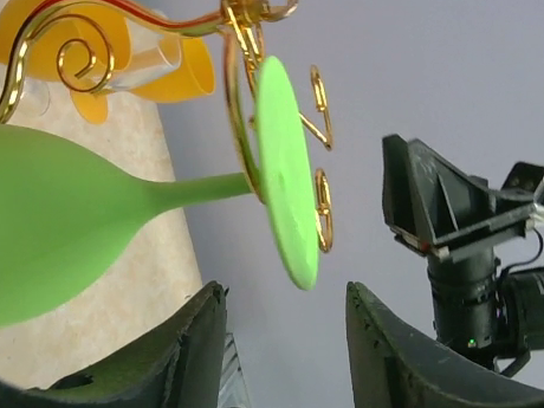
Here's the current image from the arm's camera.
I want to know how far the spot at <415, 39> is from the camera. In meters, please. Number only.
0.743
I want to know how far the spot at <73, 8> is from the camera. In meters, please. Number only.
0.256
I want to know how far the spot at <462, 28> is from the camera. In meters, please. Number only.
0.722
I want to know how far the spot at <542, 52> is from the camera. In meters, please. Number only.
0.696
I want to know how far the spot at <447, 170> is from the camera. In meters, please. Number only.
0.357
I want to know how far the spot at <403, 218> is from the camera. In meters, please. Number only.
0.384
